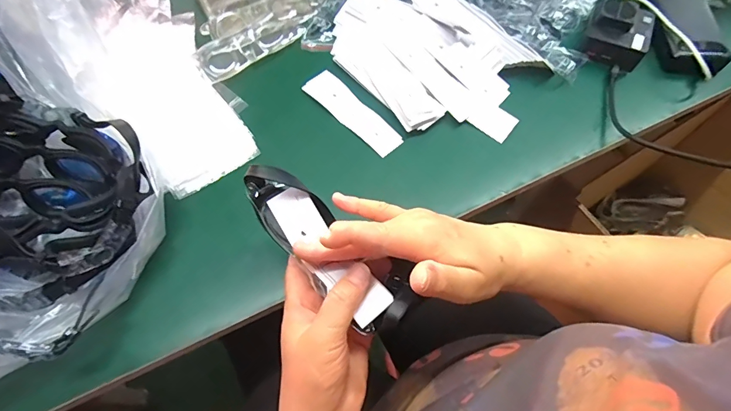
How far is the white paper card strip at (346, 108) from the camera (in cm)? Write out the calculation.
Edges: (312, 77), (395, 148)
Real size ≈ 12.8 cm
Size in pixels = √((395 − 312)² + (148 − 77)²) = 109 px
Focal length ≈ 410 px
Distance = focal length × real size / size in pixels = 410 × 12.8 / 109 = 48.1 cm
